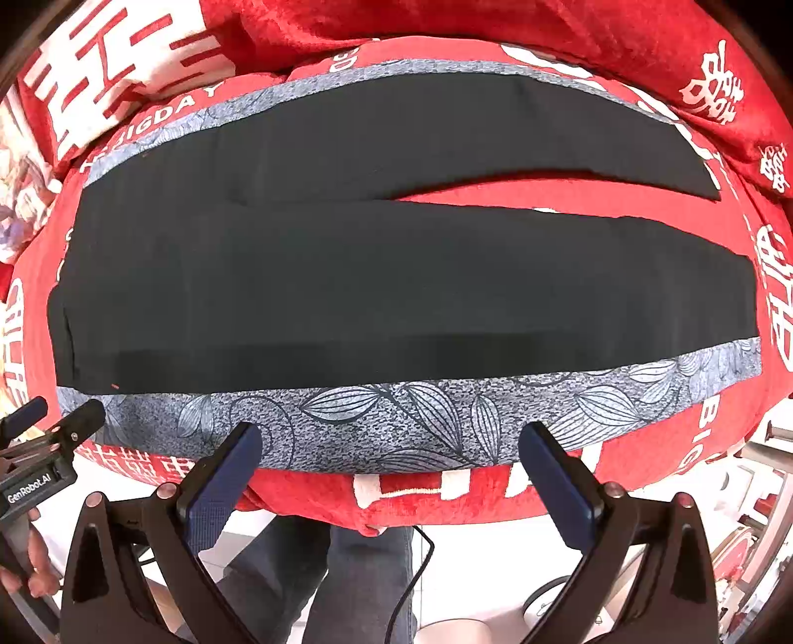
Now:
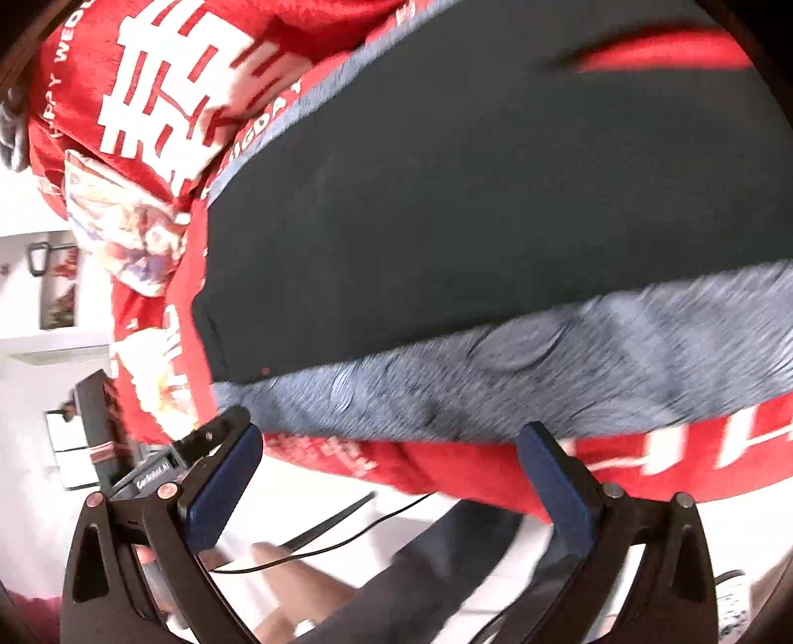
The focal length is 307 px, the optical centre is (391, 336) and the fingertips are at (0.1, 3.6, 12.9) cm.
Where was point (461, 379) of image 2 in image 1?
[295, 422]
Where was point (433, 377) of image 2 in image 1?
[272, 417]
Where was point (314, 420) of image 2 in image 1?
[161, 440]
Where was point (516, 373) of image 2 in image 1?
[338, 423]
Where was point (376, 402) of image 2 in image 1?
[220, 431]
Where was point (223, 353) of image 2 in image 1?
[74, 358]
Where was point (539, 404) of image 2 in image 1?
[356, 447]
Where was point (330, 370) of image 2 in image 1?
[179, 398]
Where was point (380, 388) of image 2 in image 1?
[225, 421]
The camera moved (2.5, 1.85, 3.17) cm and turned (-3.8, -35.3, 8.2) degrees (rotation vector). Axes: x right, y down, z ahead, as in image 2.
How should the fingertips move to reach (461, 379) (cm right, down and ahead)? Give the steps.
Same point in image 1: (295, 422)
Lens distortion: too large to triangulate
Depth by eye ~ 13.4 cm
Right of the camera = (x - centre x) * depth / focal length = (461 - 391) * 13.4 / 307 = 3.1 cm
Down from the camera = (y - centre y) * depth / focal length = (379 - 336) * 13.4 / 307 = 1.9 cm
From the fingertips = (right, down, depth) - fingertips = (3.1, 1.9, 13.4) - (0.1, 3.6, 12.9) = (3.0, -1.7, 0.5) cm
Between the fingers? maybe
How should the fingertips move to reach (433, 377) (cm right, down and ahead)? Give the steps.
Same point in image 1: (272, 417)
Lens distortion: too large to triangulate
Depth by eye ~ 14.1 cm
Right of the camera = (x - centre x) * depth / focal length = (433 - 391) * 14.1 / 307 = 1.9 cm
Down from the camera = (y - centre y) * depth / focal length = (377 - 336) * 14.1 / 307 = 1.9 cm
From the fingertips = (right, down, depth) - fingertips = (1.9, 1.9, 14.1) - (0.1, 3.6, 12.9) = (1.8, -1.7, 1.2) cm
Between the fingers? no
